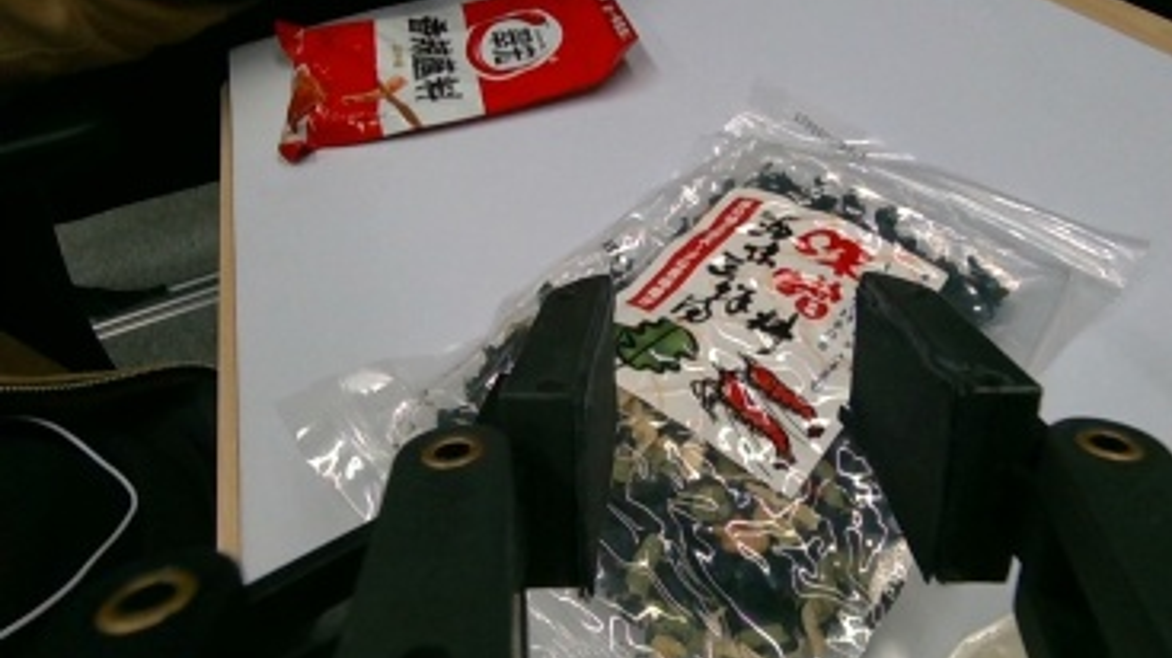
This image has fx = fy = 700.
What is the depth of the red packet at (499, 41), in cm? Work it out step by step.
Physical size ≈ 20.3 cm
Opposite edges: (292, 92), (621, 12)
Size in the image = √((621 − 292)² + (92 − 12)²) = 339 px
Depth = focal length × physical size ÷ size in the image = 700 × 20.3 ÷ 339 = 41.9 cm
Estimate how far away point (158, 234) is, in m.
1.406
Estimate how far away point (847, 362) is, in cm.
23.5
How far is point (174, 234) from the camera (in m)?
1.403
